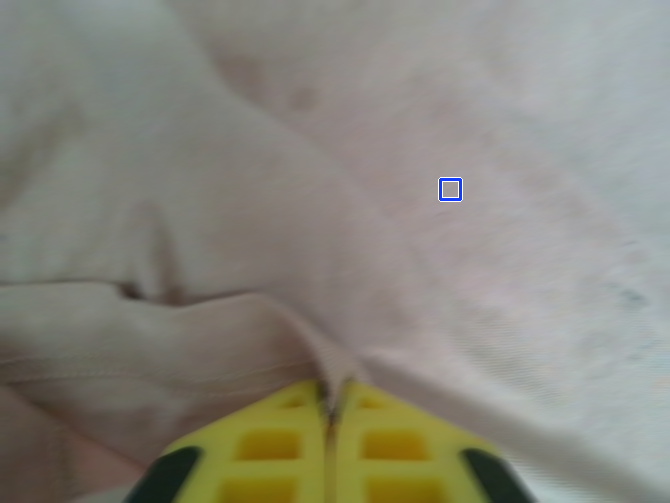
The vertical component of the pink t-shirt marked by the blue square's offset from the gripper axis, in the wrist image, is 3.8cm up.
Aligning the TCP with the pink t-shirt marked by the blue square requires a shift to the right.
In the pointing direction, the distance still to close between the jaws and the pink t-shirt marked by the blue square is 4.2cm.
